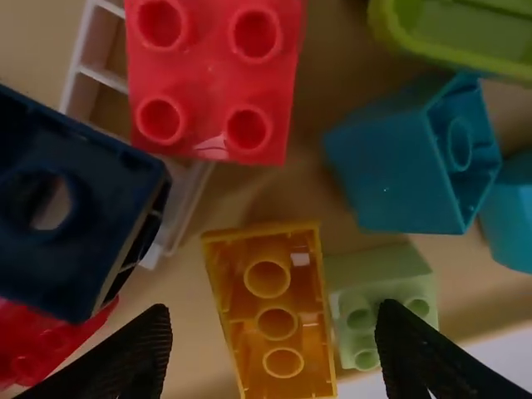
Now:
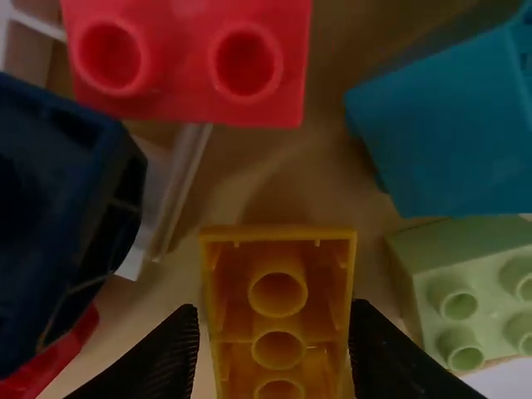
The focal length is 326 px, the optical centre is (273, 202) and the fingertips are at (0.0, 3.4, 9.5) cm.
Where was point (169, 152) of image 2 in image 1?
[187, 170]
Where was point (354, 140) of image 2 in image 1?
[329, 169]
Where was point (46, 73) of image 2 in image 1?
[92, 105]
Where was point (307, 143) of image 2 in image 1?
[294, 168]
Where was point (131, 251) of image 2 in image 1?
[151, 247]
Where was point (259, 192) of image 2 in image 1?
[254, 203]
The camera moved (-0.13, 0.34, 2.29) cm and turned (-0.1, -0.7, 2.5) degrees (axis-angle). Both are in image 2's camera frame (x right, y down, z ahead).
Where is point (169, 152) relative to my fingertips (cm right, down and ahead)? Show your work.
Same point in image 1: (187, 170)
Lens distortion: small
With the camera's turn undone = (187, 170) rotated by (0.1, 0.7, -2.5) degrees = (190, 173)
Shift in x = 190 - 169 = 21 px
Pixels from centre = 190 - 273 = -83 px
Depth = (focal length * move right - pixels from centre * move ahead) / shift = (326 * (-0.13) - (-83) * 2.29) / 21 = (-42.38 - (-190.07)) / 21 = 147.69 / 21 = 7.0 cm
Right of the camera = (x - centre x) * depth / focal length = (169 - 273) * 7.0 / 326 = -2.2 cm
Down from the camera = (y - centre y) * depth / focal length = (152 - 202) * 7.0 / 326 = -1.1 cm
From the fingertips = (right, down, depth) - fingertips = (-2.2, -1.1, 7.0) - (0.0, 3.4, 9.5) = (-2.2, -4.5, -2.5) cm
Would the fingertips close on that exact spot? no
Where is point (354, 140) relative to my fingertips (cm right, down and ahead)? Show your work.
Same point in image 1: (329, 169)
Lens distortion: small
With the camera's turn undone = (329, 169) rotated by (0.1, 0.7, -2.5) degrees = (332, 166)
Shift in y = 166 - 140 = 26 px
Pixels from centre = 166 - 202 = -36 px
Depth = (focal length * move down - pixels from centre * move ahead) / shift = (326 * 0.34 - (-36) * 2.29) / 26 = (110.84 - (-82.44)) / 26 = 193.28 / 26 = 7.4 cm
Right of the camera = (x - centre x) * depth / focal length = (354 - 273) * 7.4 / 326 = 1.8 cm
Down from the camera = (y - centre y) * depth / focal length = (140 - 202) * 7.4 / 326 = -1.4 cm
From the fingertips = (right, down, depth) - fingertips = (1.8, -1.4, 7.4) - (0.0, 3.4, 9.5) = (1.8, -4.8, -2.1) cm
Would the fingertips close on that exact spot? no
